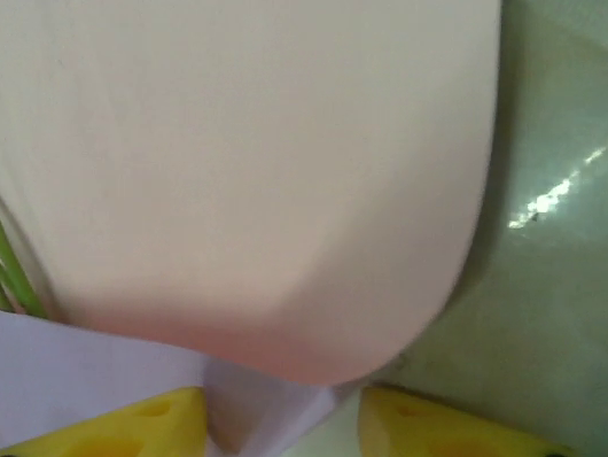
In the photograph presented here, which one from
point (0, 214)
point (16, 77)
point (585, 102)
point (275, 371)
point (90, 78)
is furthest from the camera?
point (0, 214)

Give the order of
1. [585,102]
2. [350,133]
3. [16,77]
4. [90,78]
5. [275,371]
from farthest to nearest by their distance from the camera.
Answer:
1. [16,77]
2. [90,78]
3. [275,371]
4. [350,133]
5. [585,102]

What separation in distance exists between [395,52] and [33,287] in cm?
19.4

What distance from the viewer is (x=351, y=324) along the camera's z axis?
9.3 centimetres

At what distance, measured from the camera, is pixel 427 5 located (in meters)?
0.071

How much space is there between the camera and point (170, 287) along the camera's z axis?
131 mm

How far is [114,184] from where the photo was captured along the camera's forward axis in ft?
0.455

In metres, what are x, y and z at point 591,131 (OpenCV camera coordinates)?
(0.038, -0.013, 0.062)

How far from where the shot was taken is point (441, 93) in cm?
7.3

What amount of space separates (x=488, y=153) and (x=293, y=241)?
0.143 ft

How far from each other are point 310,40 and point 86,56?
0.084 m

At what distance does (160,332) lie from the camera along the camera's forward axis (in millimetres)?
139

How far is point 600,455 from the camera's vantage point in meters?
0.069

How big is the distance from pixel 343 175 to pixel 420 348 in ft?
0.115

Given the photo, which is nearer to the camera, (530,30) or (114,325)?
(530,30)

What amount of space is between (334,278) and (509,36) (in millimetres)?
52

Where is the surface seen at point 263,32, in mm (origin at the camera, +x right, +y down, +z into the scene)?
(-8, -39, 91)

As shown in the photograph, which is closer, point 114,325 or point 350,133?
point 350,133

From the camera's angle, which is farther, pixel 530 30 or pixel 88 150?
pixel 88 150

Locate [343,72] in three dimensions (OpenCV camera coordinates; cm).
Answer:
(0.7, -2.8, 8.2)

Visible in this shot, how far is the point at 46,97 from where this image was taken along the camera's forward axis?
0.501 feet

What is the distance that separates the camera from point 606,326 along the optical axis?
0.213 ft
